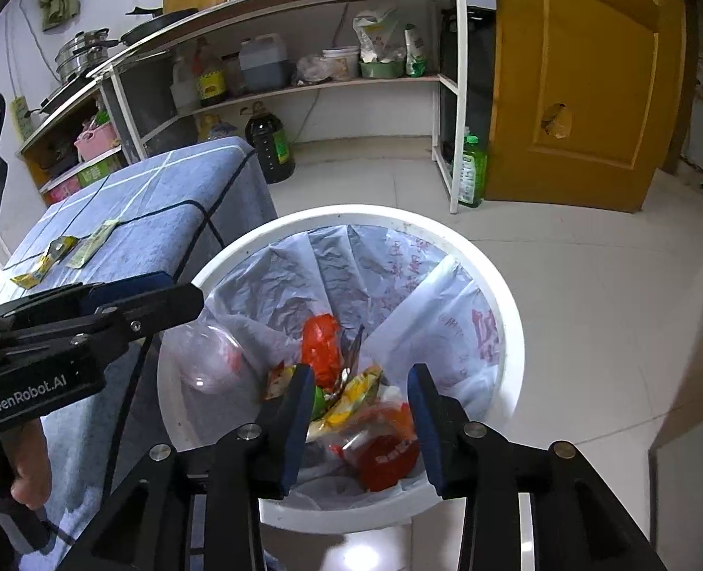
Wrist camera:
camera proximity point (572, 355) vs the bin at (505, 321): the bin at (505, 321)
farther from lens, point (181, 168) or point (186, 445): point (181, 168)
range to point (462, 370): 0.213 meters
less depth (point (399, 193) vs point (537, 118)): point (537, 118)
